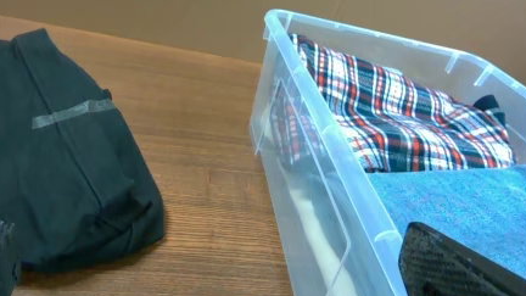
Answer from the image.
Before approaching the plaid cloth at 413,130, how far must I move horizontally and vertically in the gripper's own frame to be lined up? right by 7.1 inches; down by 4.2 inches
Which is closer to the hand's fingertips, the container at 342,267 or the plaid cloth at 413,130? container
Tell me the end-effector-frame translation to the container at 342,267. right by 2.8 inches; down by 4.1 inches; forward by 3.3 inches
